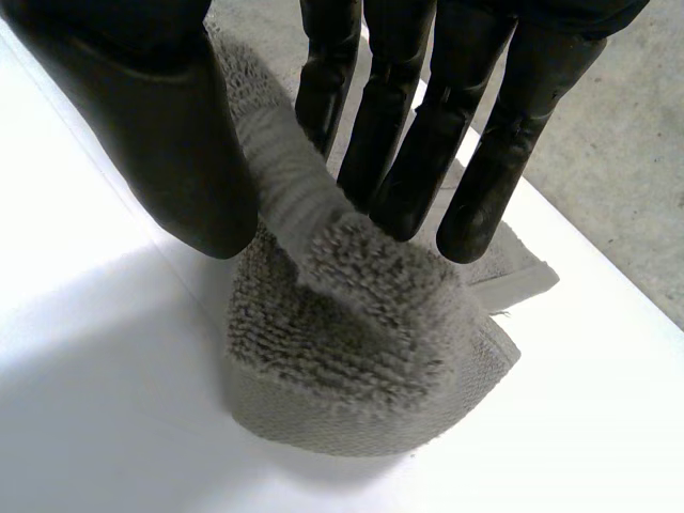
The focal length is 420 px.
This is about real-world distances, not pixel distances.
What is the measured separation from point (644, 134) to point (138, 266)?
1.888 feet

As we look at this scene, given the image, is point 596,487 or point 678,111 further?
point 678,111

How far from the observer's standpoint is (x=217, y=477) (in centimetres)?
12.2

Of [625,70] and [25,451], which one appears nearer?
[25,451]

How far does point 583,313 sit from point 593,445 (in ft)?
0.490

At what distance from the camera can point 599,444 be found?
0.761ft

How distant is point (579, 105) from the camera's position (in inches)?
20.66

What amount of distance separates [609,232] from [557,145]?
131mm

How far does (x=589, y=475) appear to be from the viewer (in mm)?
211

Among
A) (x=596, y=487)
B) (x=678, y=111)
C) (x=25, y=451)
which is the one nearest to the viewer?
(x=25, y=451)

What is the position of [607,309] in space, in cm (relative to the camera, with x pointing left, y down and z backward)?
(-25.7, 5.4, -39.9)

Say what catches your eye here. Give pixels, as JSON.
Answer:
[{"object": "towel", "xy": [353, 322]}]

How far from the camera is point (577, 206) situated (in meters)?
0.554

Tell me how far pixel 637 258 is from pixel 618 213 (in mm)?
62

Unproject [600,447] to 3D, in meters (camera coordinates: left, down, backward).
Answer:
(-0.145, 0.108, -0.231)

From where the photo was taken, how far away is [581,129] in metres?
0.530

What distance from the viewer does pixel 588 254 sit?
508mm

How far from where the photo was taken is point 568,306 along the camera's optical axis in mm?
349
